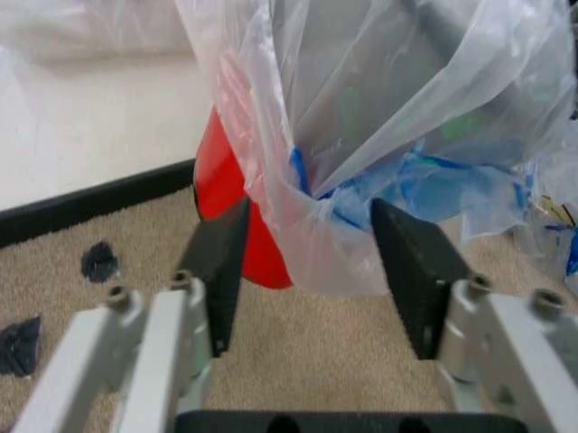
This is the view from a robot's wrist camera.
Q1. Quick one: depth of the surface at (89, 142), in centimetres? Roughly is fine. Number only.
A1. 43

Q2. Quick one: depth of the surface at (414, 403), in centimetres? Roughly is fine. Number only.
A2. 48

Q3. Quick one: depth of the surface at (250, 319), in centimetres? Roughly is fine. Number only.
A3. 49

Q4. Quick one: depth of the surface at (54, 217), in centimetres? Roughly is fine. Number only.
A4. 45

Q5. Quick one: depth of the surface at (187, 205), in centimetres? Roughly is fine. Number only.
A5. 57

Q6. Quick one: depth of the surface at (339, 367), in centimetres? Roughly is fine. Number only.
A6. 48

